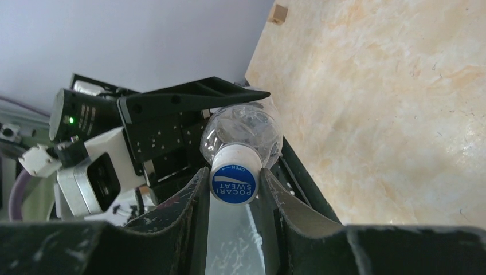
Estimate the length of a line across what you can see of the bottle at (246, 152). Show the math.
Real size ≈ 6.0 cm
Endpoints: (207, 161), (282, 145)
Size in pixels = √((282 − 207)² + (161 − 145)²) = 77 px
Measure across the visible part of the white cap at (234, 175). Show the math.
Real size ≈ 3.6 cm
Endpoints: (230, 203), (240, 144)
Size in pixels = √((240 − 230)² + (203 − 144)²) = 60 px
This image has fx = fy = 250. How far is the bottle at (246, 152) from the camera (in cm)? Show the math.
Distance from the camera = focal length × real size ÷ size in pixels = 250 × 6.0 ÷ 77 = 19.5 cm
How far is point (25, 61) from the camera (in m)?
0.651
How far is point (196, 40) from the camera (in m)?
0.711
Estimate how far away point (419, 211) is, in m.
0.204
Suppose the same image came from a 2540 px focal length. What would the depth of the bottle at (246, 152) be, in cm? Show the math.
Distance from the camera = focal length × real size ÷ size in pixels = 2540 × 6.0 ÷ 77 = 197.9 cm
